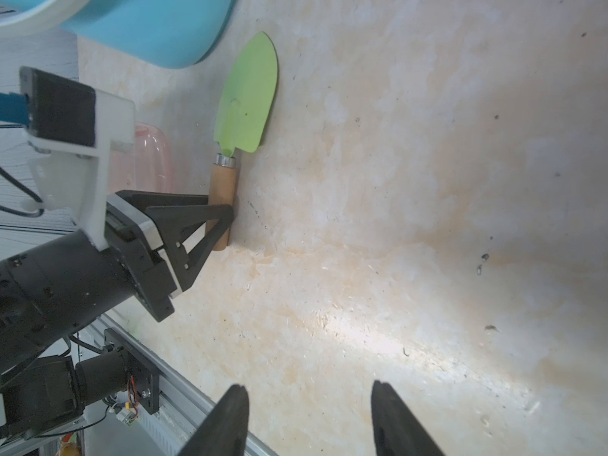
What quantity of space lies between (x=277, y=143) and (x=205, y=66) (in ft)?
0.426

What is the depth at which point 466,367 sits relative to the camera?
14.1 centimetres

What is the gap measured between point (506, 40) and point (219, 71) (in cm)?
23.3

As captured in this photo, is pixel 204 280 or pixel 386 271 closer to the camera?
pixel 386 271

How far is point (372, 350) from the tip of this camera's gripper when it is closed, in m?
0.097

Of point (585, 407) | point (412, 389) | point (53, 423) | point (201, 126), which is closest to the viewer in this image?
point (585, 407)

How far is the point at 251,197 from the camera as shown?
241mm

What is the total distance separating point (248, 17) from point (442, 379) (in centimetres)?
30.1

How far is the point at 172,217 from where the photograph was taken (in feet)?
0.616

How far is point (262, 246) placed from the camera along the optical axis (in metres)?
0.235

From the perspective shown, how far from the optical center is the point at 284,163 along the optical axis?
21.6 centimetres

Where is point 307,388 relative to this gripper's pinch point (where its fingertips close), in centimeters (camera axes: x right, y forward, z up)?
(0.1, 11.7, -7.1)

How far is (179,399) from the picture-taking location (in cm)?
33.6

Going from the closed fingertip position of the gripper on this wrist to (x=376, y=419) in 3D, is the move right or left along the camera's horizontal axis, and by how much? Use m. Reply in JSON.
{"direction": "right", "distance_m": 0.021}

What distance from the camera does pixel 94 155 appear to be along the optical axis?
0.481 feet

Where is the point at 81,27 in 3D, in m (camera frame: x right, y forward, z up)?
(-0.164, 0.201, 0.138)

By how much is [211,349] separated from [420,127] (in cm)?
28.9

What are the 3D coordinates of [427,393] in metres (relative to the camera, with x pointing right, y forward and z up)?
(0.078, 0.153, -0.097)

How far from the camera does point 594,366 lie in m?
0.110

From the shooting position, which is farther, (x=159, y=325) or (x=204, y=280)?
(x=159, y=325)

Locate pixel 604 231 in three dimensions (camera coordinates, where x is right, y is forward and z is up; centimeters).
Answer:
(13.2, 10.9, -0.2)

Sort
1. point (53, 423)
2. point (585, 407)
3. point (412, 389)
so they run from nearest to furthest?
point (585, 407), point (412, 389), point (53, 423)

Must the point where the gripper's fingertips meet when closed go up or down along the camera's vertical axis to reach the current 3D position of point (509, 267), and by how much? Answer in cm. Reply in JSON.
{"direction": "up", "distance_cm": 3.7}

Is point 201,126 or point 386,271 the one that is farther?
point 201,126

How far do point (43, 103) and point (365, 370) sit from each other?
23.1cm

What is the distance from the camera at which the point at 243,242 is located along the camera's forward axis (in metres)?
0.250

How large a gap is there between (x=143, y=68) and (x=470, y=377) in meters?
0.465
